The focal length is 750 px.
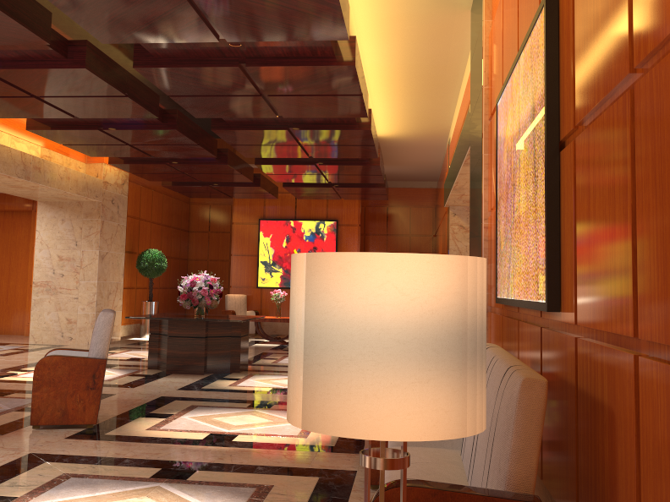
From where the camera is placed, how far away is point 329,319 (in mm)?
1163

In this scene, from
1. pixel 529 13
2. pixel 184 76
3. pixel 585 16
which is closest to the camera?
pixel 585 16

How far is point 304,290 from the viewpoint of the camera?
3.96 feet

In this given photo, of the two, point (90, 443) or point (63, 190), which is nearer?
point (90, 443)

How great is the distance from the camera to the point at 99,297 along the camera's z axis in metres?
14.4

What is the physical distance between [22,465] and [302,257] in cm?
445

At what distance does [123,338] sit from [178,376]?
264 inches

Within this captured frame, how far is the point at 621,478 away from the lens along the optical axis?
238 cm

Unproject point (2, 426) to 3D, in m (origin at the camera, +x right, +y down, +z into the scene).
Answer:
(-2.74, 1.45, 6.22)

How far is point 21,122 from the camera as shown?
11.9m

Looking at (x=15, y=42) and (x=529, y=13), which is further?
(x=15, y=42)

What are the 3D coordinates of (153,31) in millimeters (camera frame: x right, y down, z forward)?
(-1502, -1816, 6091)

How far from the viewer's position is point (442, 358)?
115cm

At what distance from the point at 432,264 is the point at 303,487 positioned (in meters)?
3.77

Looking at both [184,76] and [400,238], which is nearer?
[184,76]

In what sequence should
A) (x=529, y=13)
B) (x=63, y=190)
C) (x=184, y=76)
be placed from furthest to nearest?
(x=63, y=190) → (x=184, y=76) → (x=529, y=13)

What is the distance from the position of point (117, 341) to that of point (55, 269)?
1994mm

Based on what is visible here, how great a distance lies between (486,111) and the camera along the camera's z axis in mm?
6494

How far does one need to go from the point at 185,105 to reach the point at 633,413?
724cm

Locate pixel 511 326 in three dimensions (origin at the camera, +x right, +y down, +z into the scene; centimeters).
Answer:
(114, 49, 492)

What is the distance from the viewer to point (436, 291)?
3.76 ft

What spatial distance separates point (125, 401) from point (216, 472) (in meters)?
3.12

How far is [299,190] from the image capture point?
16273 millimetres
